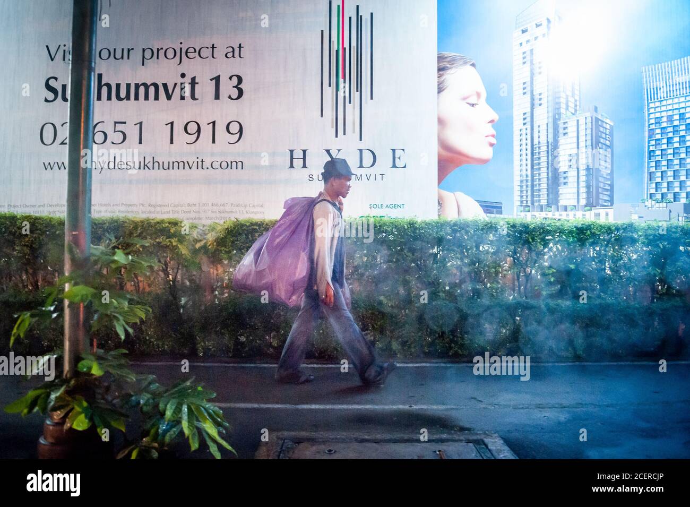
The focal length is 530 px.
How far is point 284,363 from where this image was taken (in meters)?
6.01

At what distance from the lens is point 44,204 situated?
262 inches

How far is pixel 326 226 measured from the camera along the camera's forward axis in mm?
6074

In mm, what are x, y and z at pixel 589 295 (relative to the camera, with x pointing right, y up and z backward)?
(3093, -531, -6750)

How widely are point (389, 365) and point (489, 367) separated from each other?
4.27 ft

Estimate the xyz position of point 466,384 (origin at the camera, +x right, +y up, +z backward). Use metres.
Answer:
(1.36, -1.47, -5.98)

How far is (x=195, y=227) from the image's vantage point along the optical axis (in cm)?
651

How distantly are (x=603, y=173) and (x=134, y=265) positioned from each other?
562 centimetres

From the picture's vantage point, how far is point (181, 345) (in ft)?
21.7

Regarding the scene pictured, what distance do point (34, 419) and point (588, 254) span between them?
6.40m

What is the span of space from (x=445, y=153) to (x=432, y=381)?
2706 millimetres

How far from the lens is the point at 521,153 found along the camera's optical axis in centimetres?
654

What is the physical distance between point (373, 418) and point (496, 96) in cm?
407

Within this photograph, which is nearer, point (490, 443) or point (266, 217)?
point (490, 443)

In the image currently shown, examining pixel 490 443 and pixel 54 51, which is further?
pixel 54 51

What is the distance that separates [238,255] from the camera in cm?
656

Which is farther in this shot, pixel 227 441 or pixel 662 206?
pixel 662 206

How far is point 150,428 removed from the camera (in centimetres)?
355

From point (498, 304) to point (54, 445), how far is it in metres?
4.97

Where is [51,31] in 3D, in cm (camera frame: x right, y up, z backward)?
(-361, 272, -655)

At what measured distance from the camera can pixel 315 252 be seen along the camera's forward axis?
603 cm
